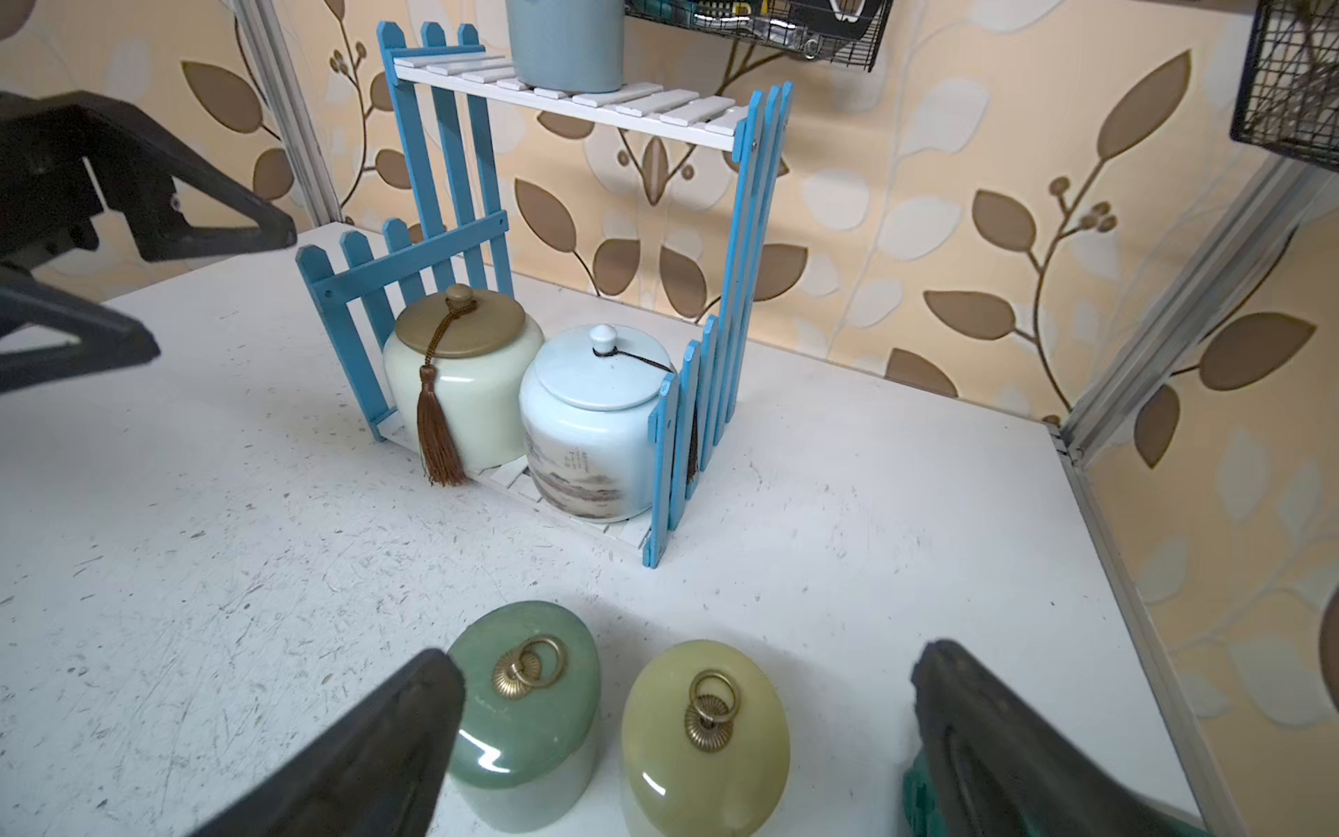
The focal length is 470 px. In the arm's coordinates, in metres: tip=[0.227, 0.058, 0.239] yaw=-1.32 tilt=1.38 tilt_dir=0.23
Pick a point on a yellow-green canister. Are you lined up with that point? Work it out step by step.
Yellow-green canister: pixel (706, 732)
Spot straight below the gripper: below the image
Error right in the image ≈ 0.023 m
Error up in the image ≈ 0.040 m
Image right, in the arm's axes = (cos(yaw), sin(yaw)) = (cos(-1.32), sin(-1.32)) = (0.248, -0.969)
Image up, in the arm's axes = (-sin(yaw), cos(yaw)) = (0.969, 0.248)
Move = error right * image right + error up * image up = 0.023 * (0.248, -0.969) + 0.040 * (0.969, 0.248) = (0.044, -0.012) m
New position = tip + move = (0.227, 0.058) + (0.044, -0.012) = (0.271, 0.046) m
Length of the move = sqrt(0.044^2 + (-0.012)^2) = 0.046 m
Lined up (within 0.02 m)? 0.046 >= 0.02, so no
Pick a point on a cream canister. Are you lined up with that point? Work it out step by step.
Cream canister: pixel (464, 385)
Spot straight below the gripper: below the image
Error right in the image ≈ -0.156 m
Error up in the image ≈ 0.244 m
Image right, in the arm's axes = (cos(yaw), sin(yaw)) = (cos(-1.32), sin(-1.32)) = (0.248, -0.969)
Image up, in the arm's axes = (-sin(yaw), cos(yaw)) = (0.969, 0.248)
Move = error right * image right + error up * image up = -0.156 * (0.248, -0.969) + 0.244 * (0.969, 0.248) = (0.198, 0.212) m
New position = tip + move = (0.227, 0.058) + (0.198, 0.212) = (0.425, 0.270) m
Length of the move = sqrt(0.198^2 + 0.212^2) = 0.290 m
Lined up (within 0.02 m)? 0.290 >= 0.02, so no
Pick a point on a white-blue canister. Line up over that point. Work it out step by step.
White-blue canister: pixel (591, 428)
Spot straight below the gripper: below the image
Error right in the image ≈ -0.051 m
Error up in the image ≈ 0.192 m
Image right, in the arm's axes = (cos(yaw), sin(yaw)) = (cos(-1.32), sin(-1.32)) = (0.248, -0.969)
Image up, in the arm's axes = (-sin(yaw), cos(yaw)) = (0.969, 0.248)
Move = error right * image right + error up * image up = -0.051 * (0.248, -0.969) + 0.192 * (0.969, 0.248) = (0.173, 0.097) m
New position = tip + move = (0.227, 0.058) + (0.173, 0.097) = (0.400, 0.155) m
Length of the move = sqrt(0.173^2 + 0.097^2) = 0.198 m
Lined up before moving (within 0.02 m)? 0.198 >= 0.02, so no
